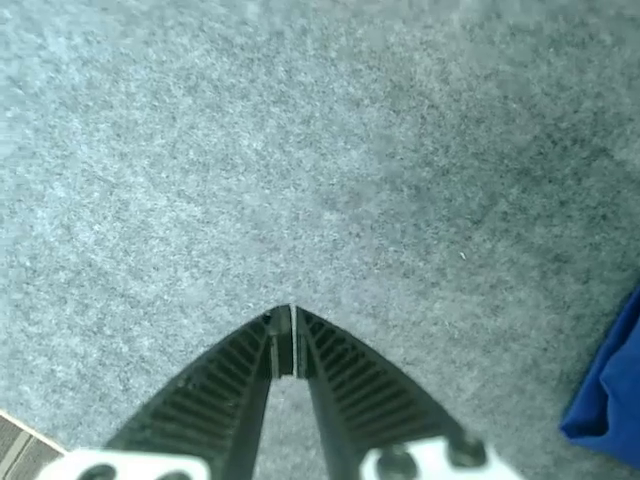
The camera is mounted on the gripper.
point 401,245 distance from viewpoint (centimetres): 21.7
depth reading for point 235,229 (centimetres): 22.0
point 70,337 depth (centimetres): 23.6
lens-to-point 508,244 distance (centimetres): 21.5
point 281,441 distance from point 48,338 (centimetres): 13.4
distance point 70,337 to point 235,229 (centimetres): 10.6
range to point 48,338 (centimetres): 23.6
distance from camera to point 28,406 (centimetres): 24.6
